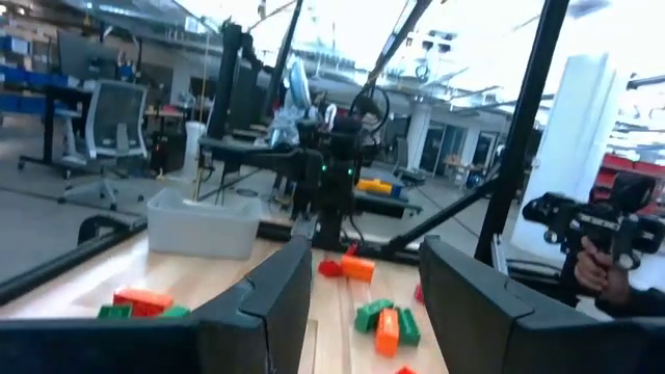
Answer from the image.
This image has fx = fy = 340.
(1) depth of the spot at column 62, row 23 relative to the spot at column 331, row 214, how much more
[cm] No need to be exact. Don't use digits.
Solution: Three hundred forty-six centimetres
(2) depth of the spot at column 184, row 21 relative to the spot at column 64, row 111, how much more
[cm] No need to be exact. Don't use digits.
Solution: One hundred twenty centimetres
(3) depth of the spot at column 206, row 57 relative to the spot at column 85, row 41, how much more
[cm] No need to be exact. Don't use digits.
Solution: One hundred eleven centimetres
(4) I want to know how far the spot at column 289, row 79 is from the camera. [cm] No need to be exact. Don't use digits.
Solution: One hundred eleven centimetres
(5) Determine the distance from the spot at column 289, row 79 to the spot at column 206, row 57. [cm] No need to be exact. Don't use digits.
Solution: Four hundred twenty-one centimetres
